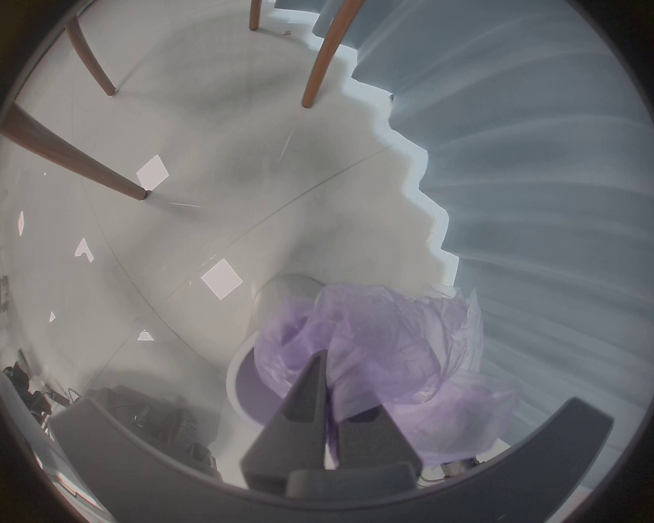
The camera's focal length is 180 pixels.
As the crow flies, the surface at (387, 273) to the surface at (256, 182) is 40.3 cm.
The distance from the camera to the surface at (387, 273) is 48.6 cm.
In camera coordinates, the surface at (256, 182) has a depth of 33.4 cm.
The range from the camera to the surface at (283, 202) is 36.0 cm.
